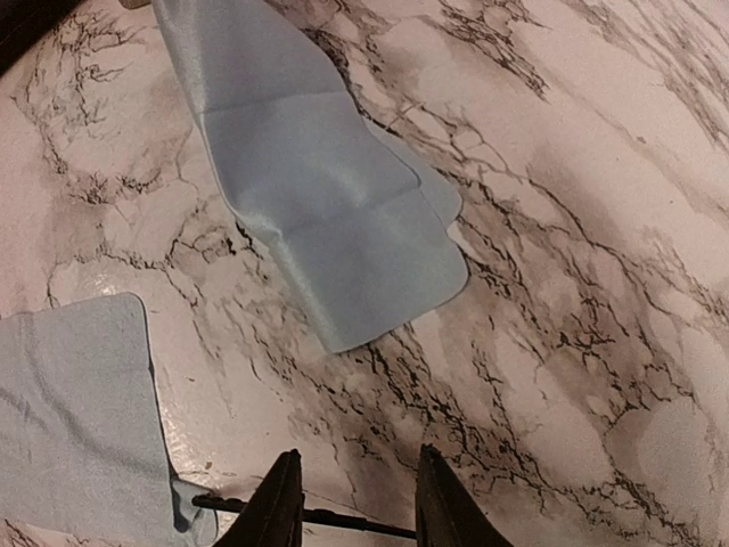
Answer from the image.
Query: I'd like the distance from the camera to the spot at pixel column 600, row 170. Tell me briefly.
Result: The distance between the lens and the spot at pixel column 600, row 170 is 0.145 m.
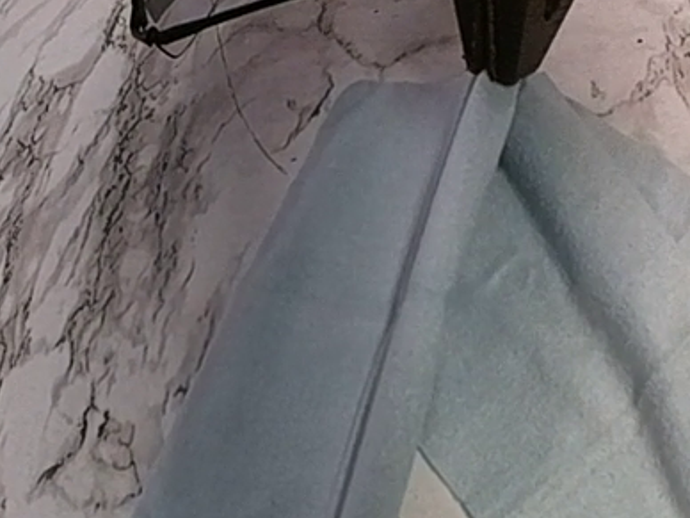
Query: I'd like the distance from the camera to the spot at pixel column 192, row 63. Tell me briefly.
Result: The distance between the lens and the spot at pixel column 192, row 63 is 0.204 m.
